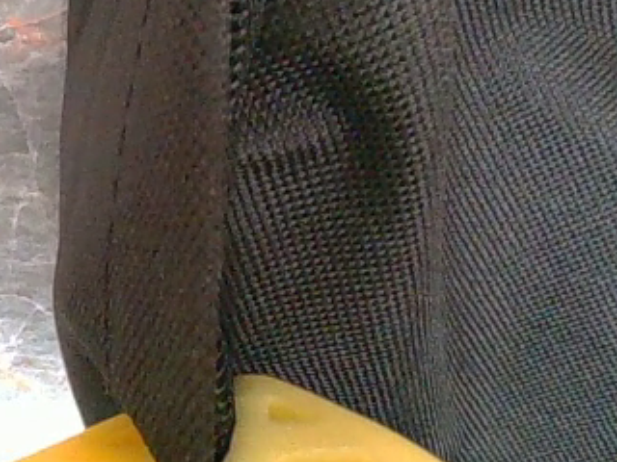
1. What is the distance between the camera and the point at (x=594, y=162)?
roughly 20.1 cm
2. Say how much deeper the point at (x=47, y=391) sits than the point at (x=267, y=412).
roughly 11.0 cm
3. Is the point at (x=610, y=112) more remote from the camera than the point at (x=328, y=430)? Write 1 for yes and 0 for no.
1
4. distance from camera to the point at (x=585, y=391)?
roughly 21.3 cm
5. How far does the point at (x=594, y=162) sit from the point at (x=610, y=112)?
roughly 1.3 cm
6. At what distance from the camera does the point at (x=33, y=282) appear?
roughly 19.2 cm
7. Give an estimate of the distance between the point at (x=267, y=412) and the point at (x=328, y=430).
roughly 0.8 cm
